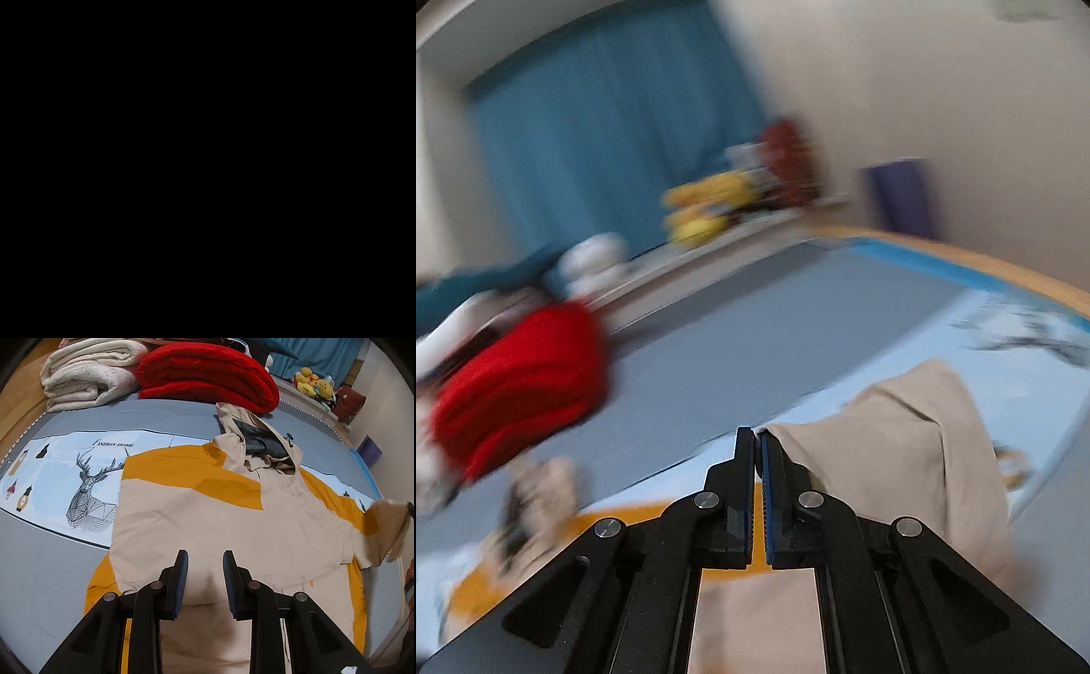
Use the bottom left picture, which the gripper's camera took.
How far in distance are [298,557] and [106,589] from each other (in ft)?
1.055

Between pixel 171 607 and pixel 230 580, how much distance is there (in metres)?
0.039

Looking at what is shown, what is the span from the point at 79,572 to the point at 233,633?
0.828ft

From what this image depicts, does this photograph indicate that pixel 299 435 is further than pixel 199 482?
Yes

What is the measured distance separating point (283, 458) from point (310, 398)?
100.8 cm

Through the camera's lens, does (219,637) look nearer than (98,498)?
Yes

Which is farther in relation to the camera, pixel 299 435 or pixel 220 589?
pixel 299 435

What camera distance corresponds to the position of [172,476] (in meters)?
0.258

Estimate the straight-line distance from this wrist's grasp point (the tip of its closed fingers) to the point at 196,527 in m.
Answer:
0.113

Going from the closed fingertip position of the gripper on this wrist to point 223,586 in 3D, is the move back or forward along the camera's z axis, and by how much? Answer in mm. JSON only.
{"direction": "forward", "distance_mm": 79}

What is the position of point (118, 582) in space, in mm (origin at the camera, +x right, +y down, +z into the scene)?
(-116, 92, 175)

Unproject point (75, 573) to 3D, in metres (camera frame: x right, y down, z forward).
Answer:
(-0.210, 0.096, 0.178)

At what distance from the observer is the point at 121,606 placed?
0.214ft

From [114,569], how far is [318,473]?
60.9 centimetres

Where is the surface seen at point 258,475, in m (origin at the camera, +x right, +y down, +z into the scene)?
(0.116, -0.085, 0.332)

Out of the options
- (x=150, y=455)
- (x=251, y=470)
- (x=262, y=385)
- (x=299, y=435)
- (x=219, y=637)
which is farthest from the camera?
(x=299, y=435)

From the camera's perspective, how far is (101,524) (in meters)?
0.230

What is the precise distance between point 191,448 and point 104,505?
0.721ft

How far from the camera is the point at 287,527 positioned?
0.281m

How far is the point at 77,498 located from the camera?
24.0cm

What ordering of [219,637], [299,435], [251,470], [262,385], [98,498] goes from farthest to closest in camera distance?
[299,435] → [262,385] → [251,470] → [98,498] → [219,637]

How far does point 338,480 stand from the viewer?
44.1 centimetres

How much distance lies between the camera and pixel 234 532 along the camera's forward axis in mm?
254

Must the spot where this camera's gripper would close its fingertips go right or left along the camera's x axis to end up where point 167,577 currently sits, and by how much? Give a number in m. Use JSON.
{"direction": "left", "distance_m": 0.024}

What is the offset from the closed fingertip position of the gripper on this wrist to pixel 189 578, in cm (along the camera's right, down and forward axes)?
(-2.2, 5.4, 7.5)

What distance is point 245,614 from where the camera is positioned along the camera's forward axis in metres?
0.066

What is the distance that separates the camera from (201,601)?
0.631 feet
